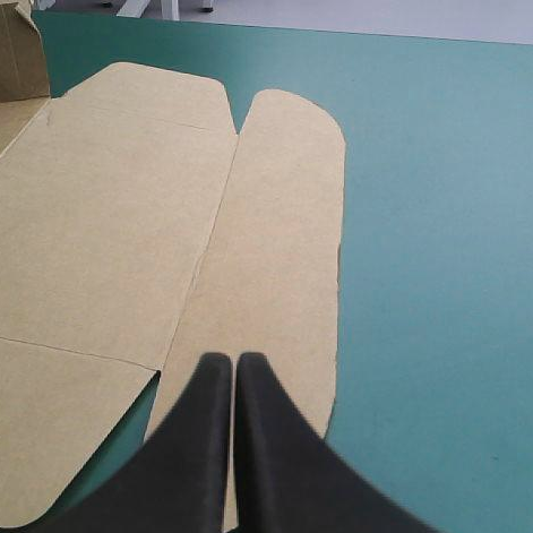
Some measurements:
Question: Fingertips: closer than 10cm to the box near (69, 249)?
[A] No [B] Yes
Answer: [A]

